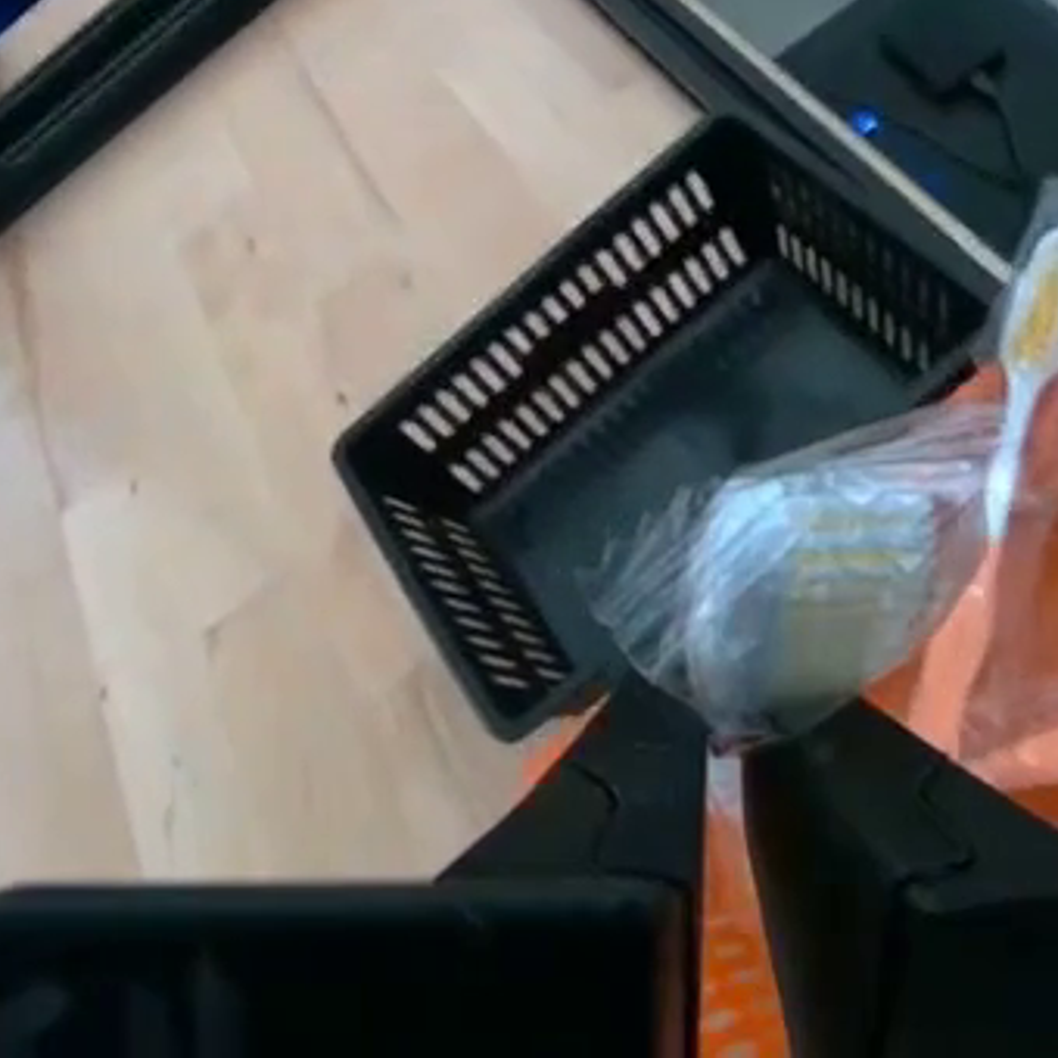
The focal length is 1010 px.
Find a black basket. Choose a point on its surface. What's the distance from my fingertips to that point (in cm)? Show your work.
Where the fingertips would meet: at (711, 674), depth ≈ 10.9 cm
Black basket: at (729, 325), depth ≈ 31.5 cm
Ahead = object depth - fingertip depth = 31.5 - 10.9 = 20.6 cm
Right of the fingertips ≈ 2.6 cm
Down from the fingertips ≈ -7.4 cm
Distance = √(ahead² + right² + down²) = √(20.6² + 2.6² + (-7.4)²) = 22.0 cm
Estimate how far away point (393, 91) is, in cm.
43.8
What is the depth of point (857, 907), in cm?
6.5
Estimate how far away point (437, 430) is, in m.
0.30
